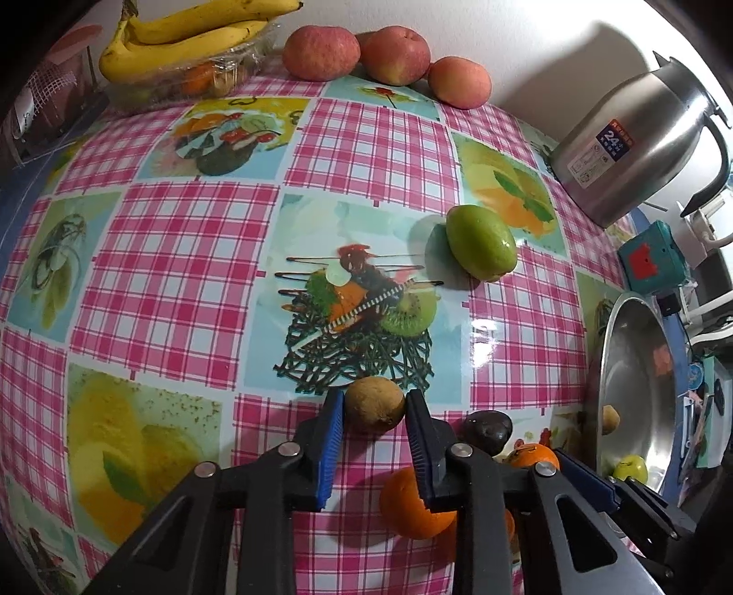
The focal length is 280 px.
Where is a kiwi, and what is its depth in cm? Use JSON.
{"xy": [408, 319], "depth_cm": 15.2}
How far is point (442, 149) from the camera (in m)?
0.199
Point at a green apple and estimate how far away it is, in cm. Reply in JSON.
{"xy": [482, 242], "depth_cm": 14.2}
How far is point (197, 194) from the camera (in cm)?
14.1
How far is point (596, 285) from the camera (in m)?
0.210
